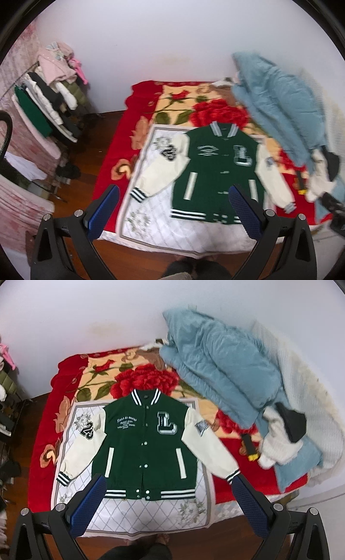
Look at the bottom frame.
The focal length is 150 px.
[INFO] farther target (the white quilted mat at (146, 512), the red floral blanket at (42, 423)): The red floral blanket
[INFO] camera depth of the green varsity jacket at (144, 447): 69.8 cm
[INFO] farther object (the blue duvet at (221, 374) | the point at (157, 341)): The point at (157, 341)
[INFO] line length the green varsity jacket at (144, 447) to the point at (270, 419): 73.5 cm
[INFO] lens-to-point at (169, 414) distance: 81.1 cm
[INFO] the point at (270, 419) distance from viewpoint: 73.9 cm
